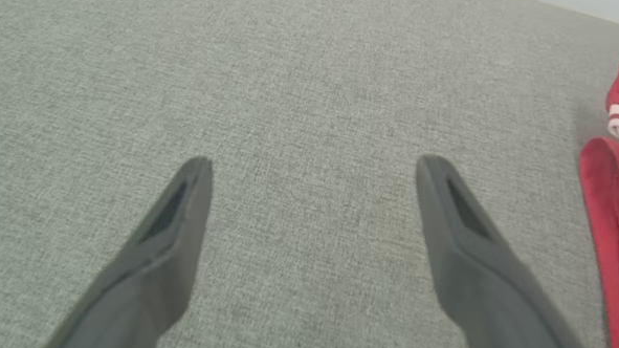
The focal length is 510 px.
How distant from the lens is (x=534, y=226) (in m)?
0.21

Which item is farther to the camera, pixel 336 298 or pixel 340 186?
pixel 340 186

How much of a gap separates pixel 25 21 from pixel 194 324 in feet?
0.65

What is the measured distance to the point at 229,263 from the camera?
183 millimetres

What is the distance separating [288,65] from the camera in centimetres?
26.4

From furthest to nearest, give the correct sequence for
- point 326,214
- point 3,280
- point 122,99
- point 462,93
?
point 462,93 > point 122,99 > point 326,214 > point 3,280

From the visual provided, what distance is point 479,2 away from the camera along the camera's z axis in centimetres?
38.5

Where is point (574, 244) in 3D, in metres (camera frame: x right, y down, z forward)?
(0.111, 0.030, 0.211)

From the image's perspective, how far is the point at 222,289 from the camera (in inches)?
6.93

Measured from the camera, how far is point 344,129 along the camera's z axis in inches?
9.26

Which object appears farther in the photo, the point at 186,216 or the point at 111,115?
the point at 111,115

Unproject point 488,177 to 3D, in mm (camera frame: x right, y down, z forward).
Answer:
(82, 1, 229)

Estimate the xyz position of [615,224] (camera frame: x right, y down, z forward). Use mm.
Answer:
(130, 22, 213)

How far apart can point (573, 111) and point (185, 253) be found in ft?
0.85

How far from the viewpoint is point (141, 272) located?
0.261 ft

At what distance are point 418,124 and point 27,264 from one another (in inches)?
6.95

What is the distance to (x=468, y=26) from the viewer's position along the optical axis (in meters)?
0.34

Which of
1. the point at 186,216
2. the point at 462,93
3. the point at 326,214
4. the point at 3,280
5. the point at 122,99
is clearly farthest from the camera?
the point at 462,93

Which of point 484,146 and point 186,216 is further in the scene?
point 484,146

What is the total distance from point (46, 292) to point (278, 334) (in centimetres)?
7.8

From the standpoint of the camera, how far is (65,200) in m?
0.19

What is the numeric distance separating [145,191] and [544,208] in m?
0.17

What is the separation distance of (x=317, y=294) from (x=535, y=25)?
0.29 metres
